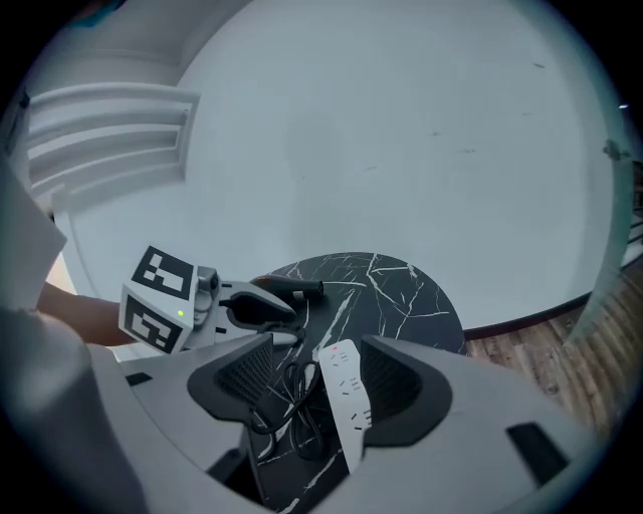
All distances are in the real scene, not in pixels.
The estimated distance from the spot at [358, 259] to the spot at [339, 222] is 198 mm.
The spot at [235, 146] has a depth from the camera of 622 mm.
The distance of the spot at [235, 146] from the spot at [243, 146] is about 61 mm.
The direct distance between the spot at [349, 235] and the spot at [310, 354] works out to 500 mm.
